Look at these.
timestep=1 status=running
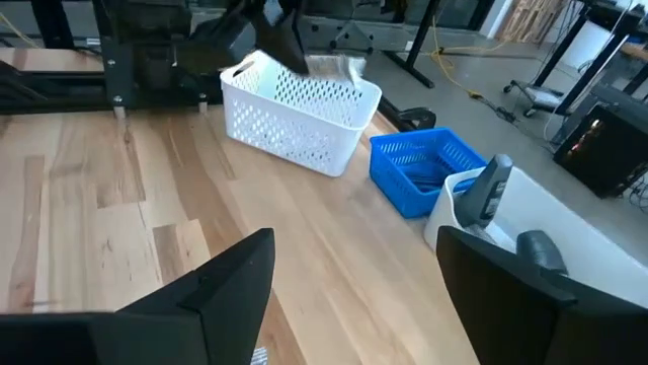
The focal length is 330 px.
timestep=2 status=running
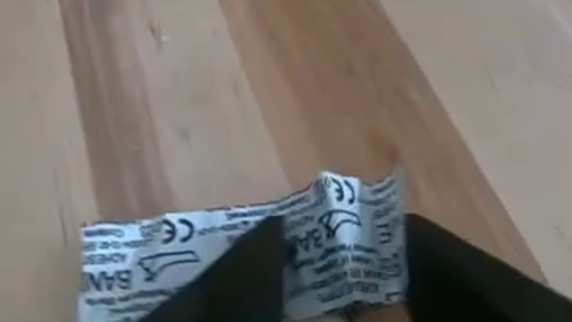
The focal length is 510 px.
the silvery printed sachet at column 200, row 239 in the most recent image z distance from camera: 10 cm.
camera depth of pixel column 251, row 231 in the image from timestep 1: 35 cm.
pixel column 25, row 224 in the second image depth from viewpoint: 11 cm.
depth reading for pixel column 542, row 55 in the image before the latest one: 462 cm.
